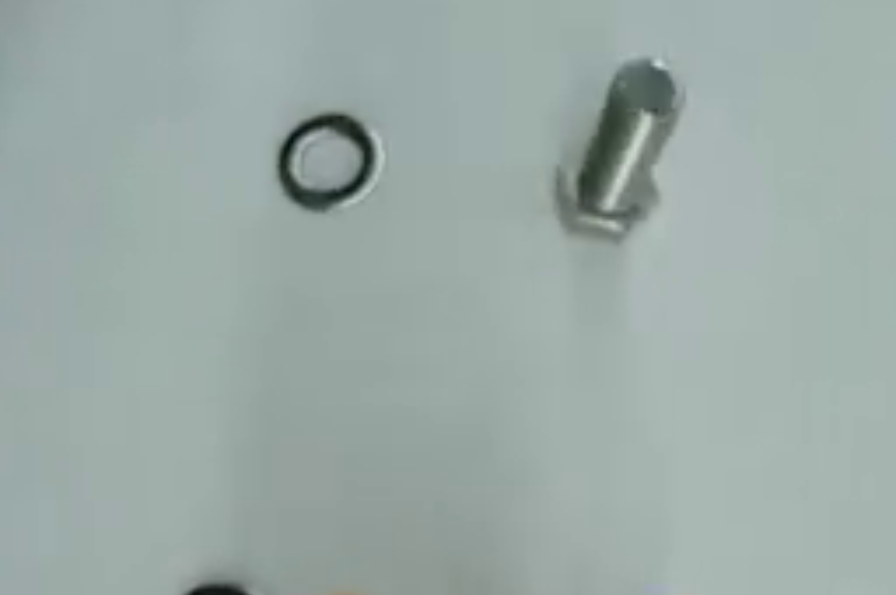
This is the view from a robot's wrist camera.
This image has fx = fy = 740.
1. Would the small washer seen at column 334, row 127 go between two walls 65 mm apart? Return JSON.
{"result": true}
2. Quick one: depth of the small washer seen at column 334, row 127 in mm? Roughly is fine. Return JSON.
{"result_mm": 243}
